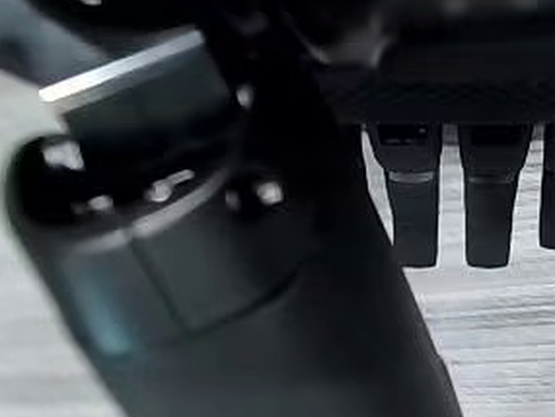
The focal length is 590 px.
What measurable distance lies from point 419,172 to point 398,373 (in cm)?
7.4

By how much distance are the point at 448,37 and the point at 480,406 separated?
0.539m

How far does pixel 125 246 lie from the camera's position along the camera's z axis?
0.183 feet

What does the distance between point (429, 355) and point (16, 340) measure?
0.871 meters

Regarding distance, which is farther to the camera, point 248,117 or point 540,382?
point 540,382

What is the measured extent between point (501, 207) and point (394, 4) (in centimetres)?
12.1

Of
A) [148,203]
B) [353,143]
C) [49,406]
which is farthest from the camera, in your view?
[49,406]

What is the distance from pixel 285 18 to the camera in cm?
6.5

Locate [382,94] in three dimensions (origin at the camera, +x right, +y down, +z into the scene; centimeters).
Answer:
(1.3, -1.4, 7.6)

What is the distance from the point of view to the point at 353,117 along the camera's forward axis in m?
0.081

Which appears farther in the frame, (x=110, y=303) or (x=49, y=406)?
(x=49, y=406)

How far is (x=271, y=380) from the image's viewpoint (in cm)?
6.1

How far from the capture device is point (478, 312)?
559mm

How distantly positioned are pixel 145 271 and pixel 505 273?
21.98 inches

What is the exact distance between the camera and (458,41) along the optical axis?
6.5 centimetres

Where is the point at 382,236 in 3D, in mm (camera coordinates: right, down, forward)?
(13, 3, 74)

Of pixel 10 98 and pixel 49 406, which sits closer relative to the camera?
pixel 49 406

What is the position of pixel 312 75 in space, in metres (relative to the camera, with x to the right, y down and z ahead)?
(0.004, -0.015, 0.070)

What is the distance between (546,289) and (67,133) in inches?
21.73

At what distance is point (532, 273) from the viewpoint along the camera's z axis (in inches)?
21.45

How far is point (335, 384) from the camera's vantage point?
0.211 ft

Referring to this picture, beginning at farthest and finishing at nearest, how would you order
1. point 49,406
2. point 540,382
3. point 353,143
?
1. point 49,406
2. point 540,382
3. point 353,143

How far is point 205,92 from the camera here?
6.2 cm
